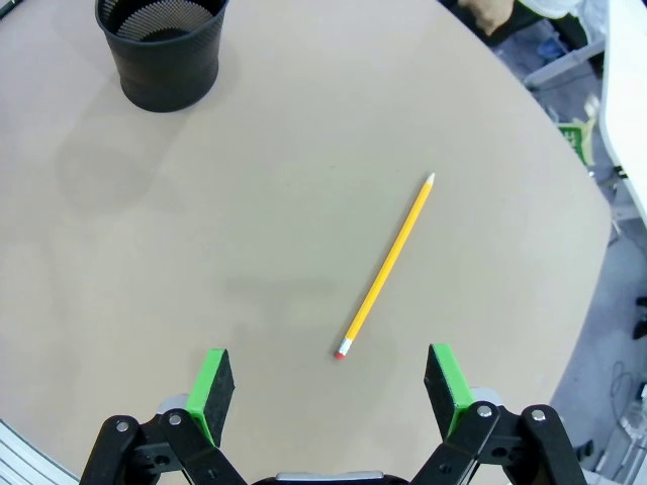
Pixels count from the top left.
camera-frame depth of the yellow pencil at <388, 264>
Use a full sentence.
The estimated depth of the yellow pencil at <388, 264> from the camera is 299 mm.
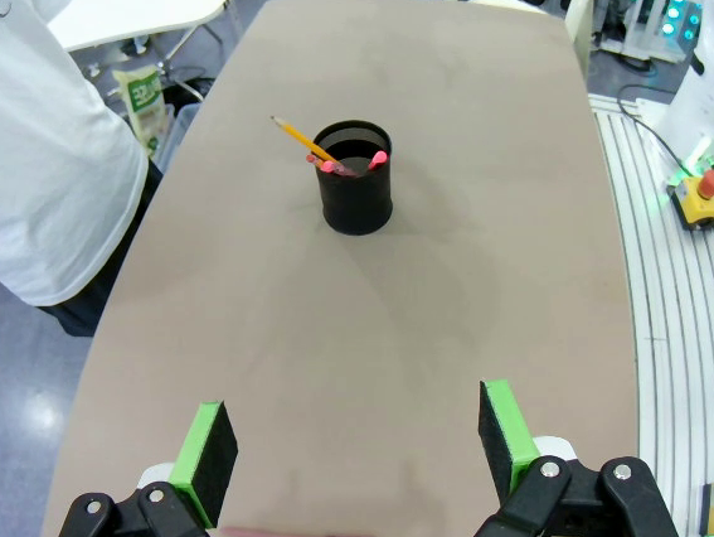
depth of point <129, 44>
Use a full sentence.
The estimated depth of point <129, 44> from the camera is 2522 mm.
